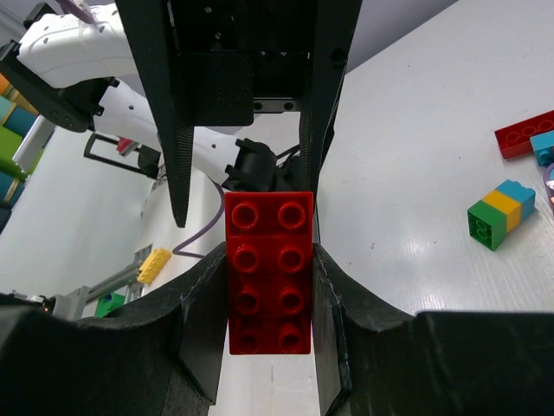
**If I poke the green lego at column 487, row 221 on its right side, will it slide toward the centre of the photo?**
yes

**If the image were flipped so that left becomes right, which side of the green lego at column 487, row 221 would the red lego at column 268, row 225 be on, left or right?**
right

